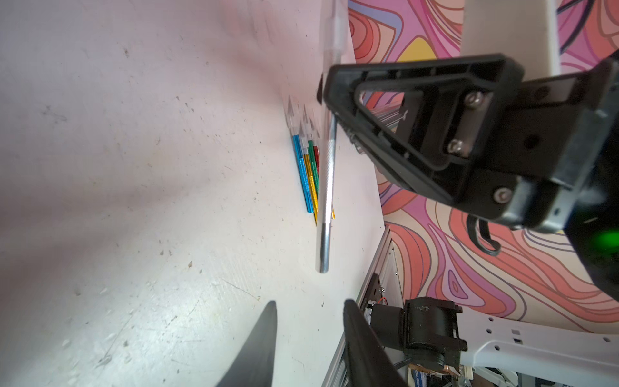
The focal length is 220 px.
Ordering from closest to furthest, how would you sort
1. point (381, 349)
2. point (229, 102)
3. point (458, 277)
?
point (381, 349)
point (229, 102)
point (458, 277)

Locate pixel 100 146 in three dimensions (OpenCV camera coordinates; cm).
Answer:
(-11.0, -2.1, 11.3)

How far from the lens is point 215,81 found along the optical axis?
6.98 inches

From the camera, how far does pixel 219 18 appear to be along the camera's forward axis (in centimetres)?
18.7

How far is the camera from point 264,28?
23.7cm

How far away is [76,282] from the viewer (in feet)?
0.333

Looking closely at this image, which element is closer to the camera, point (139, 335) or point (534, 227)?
point (534, 227)

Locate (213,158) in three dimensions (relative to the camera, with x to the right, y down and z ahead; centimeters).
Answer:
(-7.6, -2.3, 17.0)

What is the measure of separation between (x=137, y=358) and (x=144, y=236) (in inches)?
2.42

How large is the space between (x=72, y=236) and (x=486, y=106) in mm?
204

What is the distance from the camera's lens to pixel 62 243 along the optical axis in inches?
3.89

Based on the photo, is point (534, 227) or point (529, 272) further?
point (529, 272)

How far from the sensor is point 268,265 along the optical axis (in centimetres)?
20.9

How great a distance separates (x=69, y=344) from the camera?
0.098 m

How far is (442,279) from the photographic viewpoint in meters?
0.624

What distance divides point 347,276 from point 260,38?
0.336 metres

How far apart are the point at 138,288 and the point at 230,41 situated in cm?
19.3
